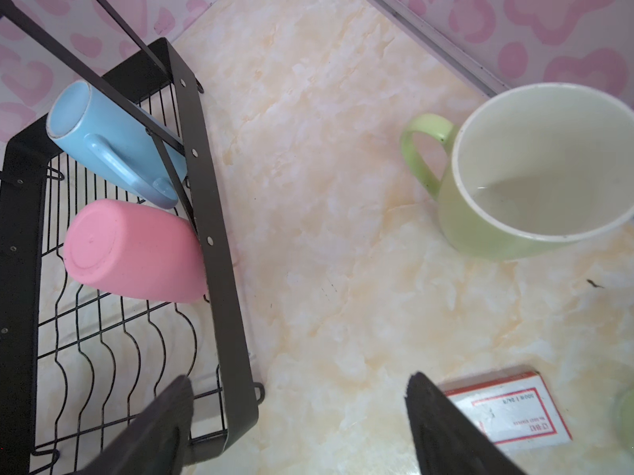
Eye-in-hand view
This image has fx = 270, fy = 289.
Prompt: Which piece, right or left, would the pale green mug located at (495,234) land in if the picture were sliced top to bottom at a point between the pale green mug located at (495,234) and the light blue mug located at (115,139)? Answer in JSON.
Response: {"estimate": "right"}

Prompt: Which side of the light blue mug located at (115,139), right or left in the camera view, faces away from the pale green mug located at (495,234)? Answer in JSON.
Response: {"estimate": "left"}

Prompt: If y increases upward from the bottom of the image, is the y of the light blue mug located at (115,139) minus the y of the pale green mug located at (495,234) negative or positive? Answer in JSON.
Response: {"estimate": "positive"}

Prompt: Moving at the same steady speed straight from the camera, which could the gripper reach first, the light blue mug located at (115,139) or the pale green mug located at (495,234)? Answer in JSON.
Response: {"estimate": "the pale green mug"}

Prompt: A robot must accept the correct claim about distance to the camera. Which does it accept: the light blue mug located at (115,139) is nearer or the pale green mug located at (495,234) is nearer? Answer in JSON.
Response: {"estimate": "the pale green mug is nearer"}

